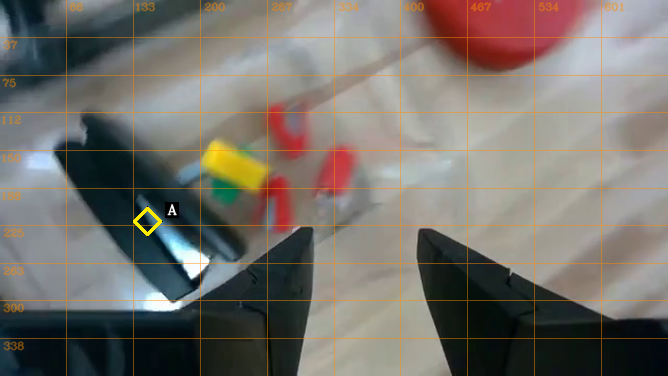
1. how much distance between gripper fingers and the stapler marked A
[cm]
Around 15.2 cm
